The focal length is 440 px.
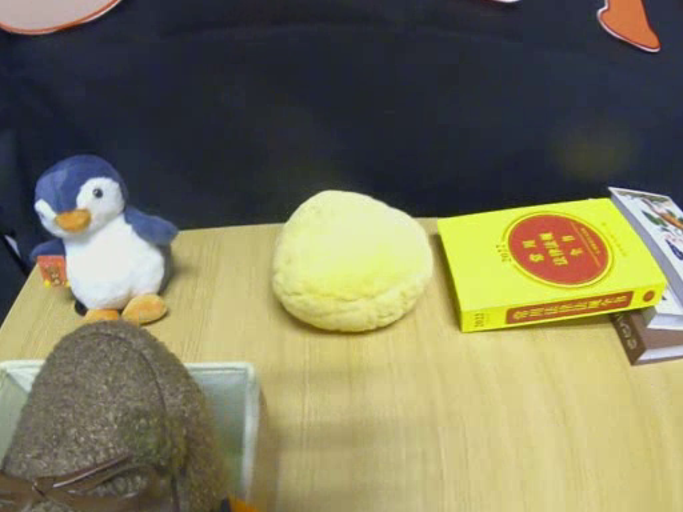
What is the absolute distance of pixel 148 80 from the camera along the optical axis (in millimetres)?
551

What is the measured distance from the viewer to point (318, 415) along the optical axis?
0.383 metres

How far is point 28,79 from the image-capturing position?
0.533 m

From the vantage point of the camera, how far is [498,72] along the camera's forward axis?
0.535 metres

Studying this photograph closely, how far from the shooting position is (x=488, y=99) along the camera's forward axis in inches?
22.16

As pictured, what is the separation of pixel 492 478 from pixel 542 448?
0.211 ft

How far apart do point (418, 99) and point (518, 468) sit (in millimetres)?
511

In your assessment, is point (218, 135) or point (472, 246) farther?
point (218, 135)

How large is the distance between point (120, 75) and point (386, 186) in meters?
0.433

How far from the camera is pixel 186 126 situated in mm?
604

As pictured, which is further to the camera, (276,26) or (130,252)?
(276,26)

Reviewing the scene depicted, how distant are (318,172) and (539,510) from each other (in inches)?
22.29

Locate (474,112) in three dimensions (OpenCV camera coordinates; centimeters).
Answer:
(20.3, -23.3, 57.8)

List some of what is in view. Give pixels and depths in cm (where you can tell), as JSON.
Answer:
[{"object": "brown fuzzy shoe", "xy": [100, 456]}, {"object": "counter", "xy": [502, 471], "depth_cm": 34.0}, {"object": "round yellow cushion", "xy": [352, 260], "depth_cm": 41.0}, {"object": "white box", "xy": [235, 398], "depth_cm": 23.0}, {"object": "brown bow", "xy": [54, 492]}, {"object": "yellow book", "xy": [548, 263], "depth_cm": 47.7}]

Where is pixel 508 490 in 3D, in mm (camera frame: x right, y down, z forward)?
(172, 221, 324)

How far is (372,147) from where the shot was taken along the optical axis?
0.622 metres

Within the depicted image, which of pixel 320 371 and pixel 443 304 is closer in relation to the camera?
pixel 320 371

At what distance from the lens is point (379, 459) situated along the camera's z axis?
1.144 feet
